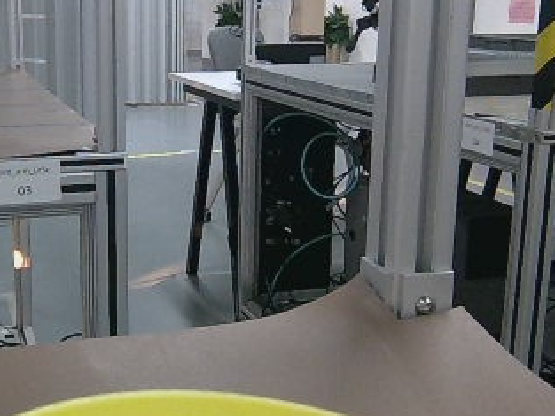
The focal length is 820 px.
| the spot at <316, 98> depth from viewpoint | 72 inches |
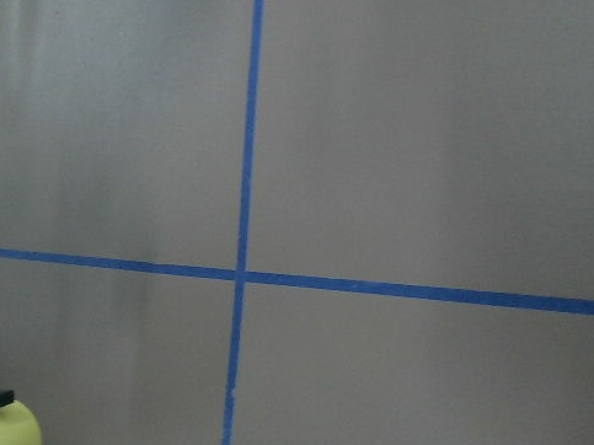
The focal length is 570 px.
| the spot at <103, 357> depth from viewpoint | 22 inches |
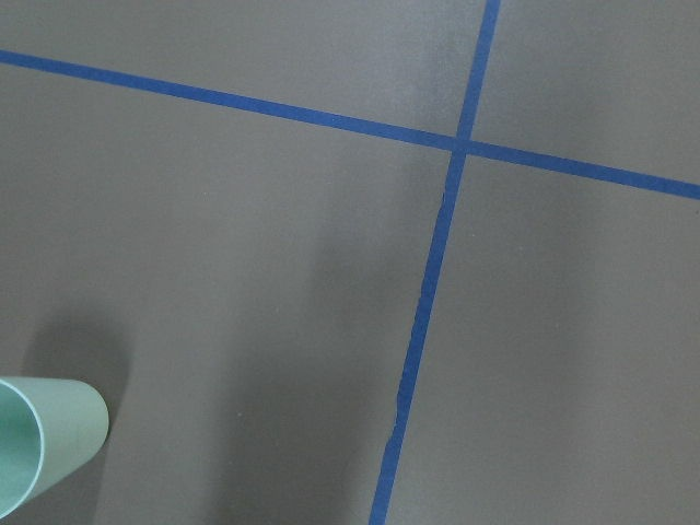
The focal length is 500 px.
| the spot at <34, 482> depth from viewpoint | 10 inches |
